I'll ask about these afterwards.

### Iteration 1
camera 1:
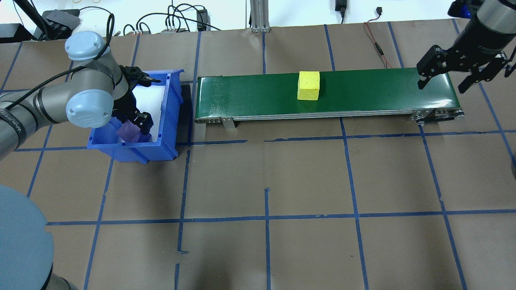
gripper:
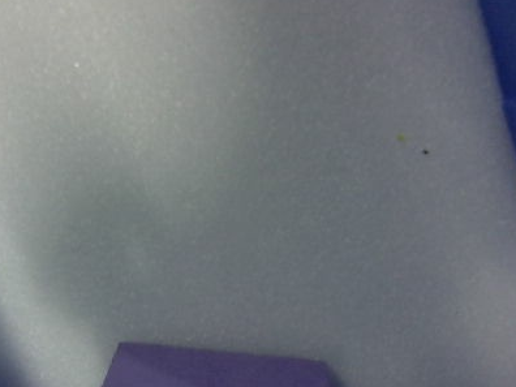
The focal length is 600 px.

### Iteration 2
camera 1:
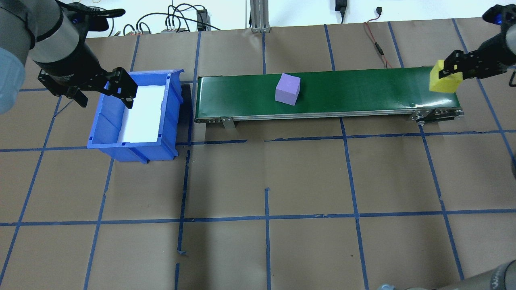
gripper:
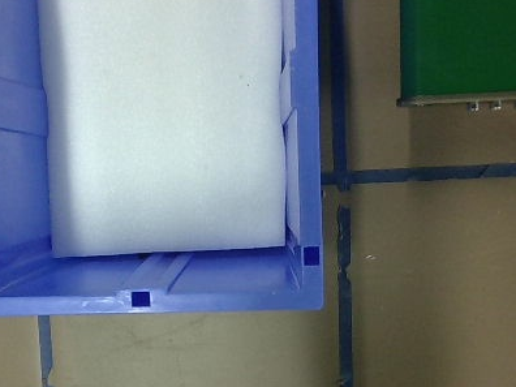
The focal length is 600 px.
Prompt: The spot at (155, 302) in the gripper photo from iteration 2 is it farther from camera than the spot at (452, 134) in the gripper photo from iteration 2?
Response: no

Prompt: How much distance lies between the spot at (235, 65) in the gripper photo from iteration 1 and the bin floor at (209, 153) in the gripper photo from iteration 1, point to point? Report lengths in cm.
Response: around 2.3 cm

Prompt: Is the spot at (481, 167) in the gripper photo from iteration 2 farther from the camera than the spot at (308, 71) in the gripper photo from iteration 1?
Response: yes

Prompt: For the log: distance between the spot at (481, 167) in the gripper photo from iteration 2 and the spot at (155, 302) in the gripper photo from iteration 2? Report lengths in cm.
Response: around 26.7 cm

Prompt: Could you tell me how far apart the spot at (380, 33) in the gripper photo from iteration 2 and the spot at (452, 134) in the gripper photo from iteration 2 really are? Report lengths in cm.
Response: around 9.1 cm

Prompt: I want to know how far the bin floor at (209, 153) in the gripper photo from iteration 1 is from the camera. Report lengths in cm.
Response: around 16.1 cm

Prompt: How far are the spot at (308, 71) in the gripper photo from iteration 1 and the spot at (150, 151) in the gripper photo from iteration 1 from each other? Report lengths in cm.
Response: around 4.6 cm

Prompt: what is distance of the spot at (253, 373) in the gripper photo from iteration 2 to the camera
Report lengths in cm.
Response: around 46.8 cm

